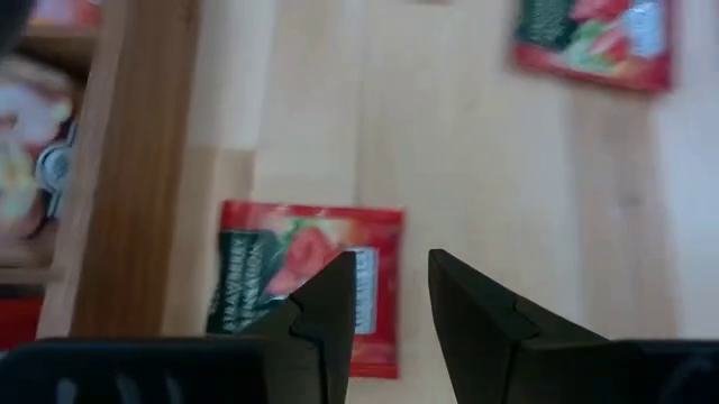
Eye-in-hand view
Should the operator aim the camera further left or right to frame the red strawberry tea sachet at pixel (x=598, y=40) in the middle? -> right
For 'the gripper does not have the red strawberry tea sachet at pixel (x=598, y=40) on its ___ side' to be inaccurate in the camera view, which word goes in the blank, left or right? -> right
